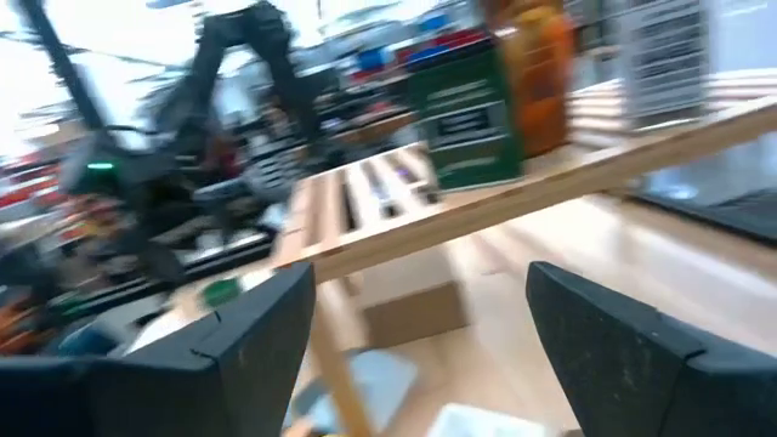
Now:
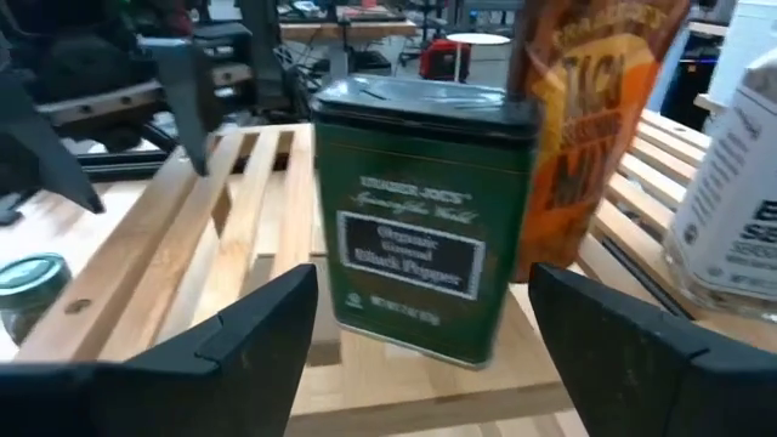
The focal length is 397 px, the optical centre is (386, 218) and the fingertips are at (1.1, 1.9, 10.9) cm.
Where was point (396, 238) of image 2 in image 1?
[456, 121]
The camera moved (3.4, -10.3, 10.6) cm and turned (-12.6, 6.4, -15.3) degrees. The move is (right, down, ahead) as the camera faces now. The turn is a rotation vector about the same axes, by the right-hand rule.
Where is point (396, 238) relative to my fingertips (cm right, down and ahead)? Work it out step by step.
Same point in image 1: (456, 121)
Lens distortion: small
Without the rotation = (456, 121) rotated by (12.6, -6.4, 15.3) degrees = (451, 43)
Disparity in y = 43 - 238 = -195 px
Pixels from centre = 43 - 218 = -175 px
Depth = (focal length * move down - pixels from centre * move ahead) / disparity = (397 * (-10.3) - (-175) * 10.6) / (-195) = (-4089.1 - (-1855)) / (-195) = -2234.1 / (-195) = 11.5 cm
Right of the camera = (x - centre x) * depth / focal length = (396 - 386) * 11.5 / 397 = 0.3 cm
Down from the camera = (y - centre y) * depth / focal length = (238 - 218) * 11.5 / 397 = 0.6 cm
From the fingertips = (right, down, depth) - fingertips = (0.3, 0.6, 11.5) - (1.1, 1.9, 10.9) = (-0.8, -1.3, 0.6) cm
Would the fingertips close on that exact spot? maybe
